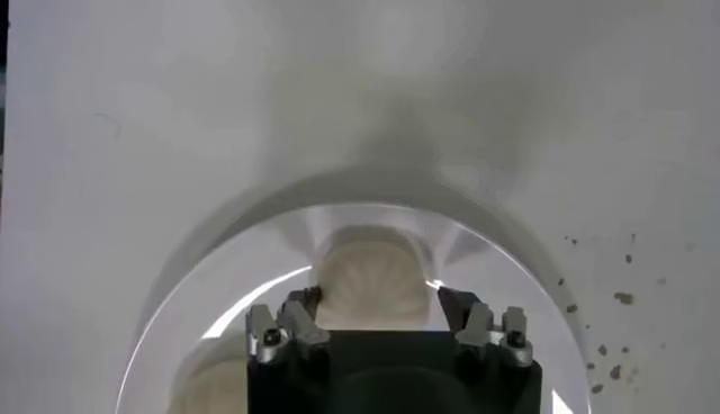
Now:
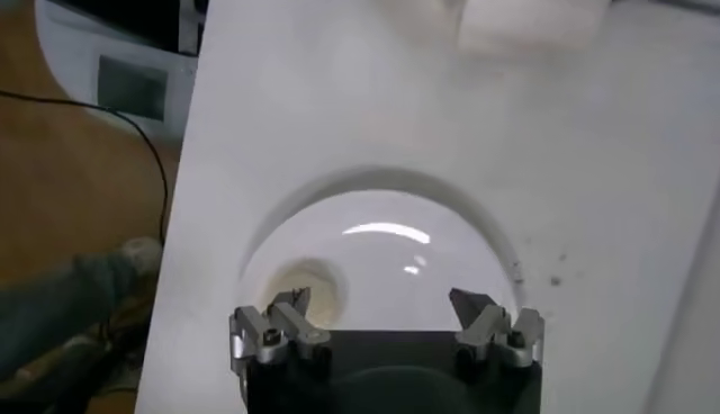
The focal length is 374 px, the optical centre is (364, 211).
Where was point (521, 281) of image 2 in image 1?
[574, 307]
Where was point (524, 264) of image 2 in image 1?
[574, 281]
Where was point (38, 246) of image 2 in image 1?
out of view
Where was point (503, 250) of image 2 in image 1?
[538, 264]
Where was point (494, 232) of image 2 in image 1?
[519, 239]
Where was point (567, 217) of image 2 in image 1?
[623, 198]
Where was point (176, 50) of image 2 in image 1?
hidden
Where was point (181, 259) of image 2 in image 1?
[31, 369]
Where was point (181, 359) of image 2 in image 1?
out of view
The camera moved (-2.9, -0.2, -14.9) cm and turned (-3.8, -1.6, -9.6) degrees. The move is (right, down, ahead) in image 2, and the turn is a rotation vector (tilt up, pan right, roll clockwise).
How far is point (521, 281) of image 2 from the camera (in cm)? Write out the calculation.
Same point in image 1: (574, 307)
Lens distortion: small
Without the rotation = (574, 307) rotated by (3.8, 1.6, 9.6) degrees = (567, 317)
Parallax in x = 567 - 521 = 46 px
Pixels from centre = 567 - 364 = 203 px
Depth = (focal length · move right - pixels from centre · move ahead) / parallax = (374 · (-2.9) - 203 · (-14.9)) / 46 = (-1084.6 - (-3024.7)) / 46 = 1940.1 / 46 = 42.2 cm
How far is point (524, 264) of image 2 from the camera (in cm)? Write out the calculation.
Same point in image 1: (574, 281)
Lens distortion: small
Without the rotation = (574, 281) rotated by (3.8, 1.6, 9.6) degrees = (572, 291)
Parallax in x = 572 - 524 = 48 px
Pixels from centre = 572 - 364 = 208 px
Depth = (focal length · move right - pixels from centre · move ahead) / parallax = (374 · (-2.9) - 208 · (-14.9)) / 48 = (-1084.6 - (-3099.2)) / 48 = 2014.6 / 48 = 42.0 cm
